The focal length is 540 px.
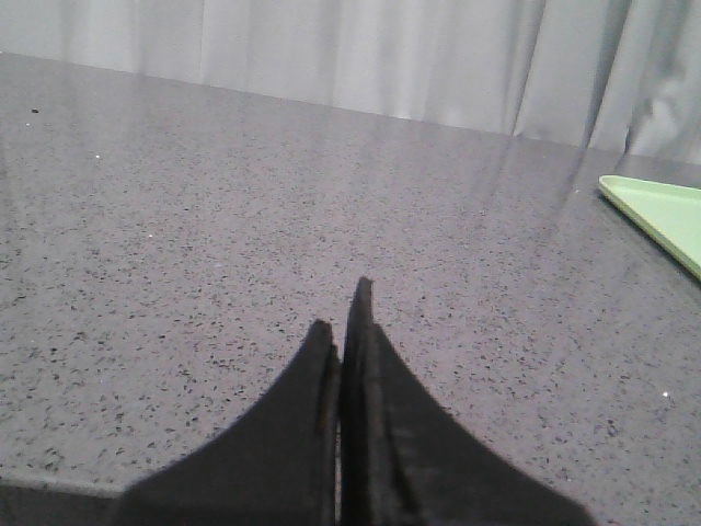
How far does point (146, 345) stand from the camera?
238 millimetres

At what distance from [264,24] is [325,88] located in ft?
0.376

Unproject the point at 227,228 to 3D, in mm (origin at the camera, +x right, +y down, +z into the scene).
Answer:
(-82, -7, 356)

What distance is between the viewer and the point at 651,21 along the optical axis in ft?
2.277

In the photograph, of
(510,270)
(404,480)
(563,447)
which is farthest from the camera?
(510,270)

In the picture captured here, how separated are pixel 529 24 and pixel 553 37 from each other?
0.035m

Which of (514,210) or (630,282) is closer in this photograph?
(630,282)

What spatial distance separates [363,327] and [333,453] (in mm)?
28

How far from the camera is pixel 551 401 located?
0.244 m

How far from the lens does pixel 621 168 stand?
68.6cm

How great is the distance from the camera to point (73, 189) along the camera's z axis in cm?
37.5

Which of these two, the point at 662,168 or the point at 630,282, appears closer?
the point at 630,282

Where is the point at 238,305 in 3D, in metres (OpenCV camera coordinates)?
(-0.058, 0.034, 0.276)

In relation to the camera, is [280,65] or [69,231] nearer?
[69,231]

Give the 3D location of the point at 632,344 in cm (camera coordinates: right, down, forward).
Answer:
(15.5, 5.9, 29.9)

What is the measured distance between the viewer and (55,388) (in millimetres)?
208

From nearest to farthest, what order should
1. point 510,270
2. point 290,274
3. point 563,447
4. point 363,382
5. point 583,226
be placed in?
point 363,382, point 563,447, point 290,274, point 510,270, point 583,226

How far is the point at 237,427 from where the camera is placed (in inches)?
2.91

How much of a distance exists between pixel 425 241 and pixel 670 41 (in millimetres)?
570

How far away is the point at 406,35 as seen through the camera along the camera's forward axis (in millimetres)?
720

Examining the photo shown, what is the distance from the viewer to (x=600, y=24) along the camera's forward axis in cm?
69.8

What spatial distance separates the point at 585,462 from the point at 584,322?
0.114 m

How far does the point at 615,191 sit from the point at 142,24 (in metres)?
0.624
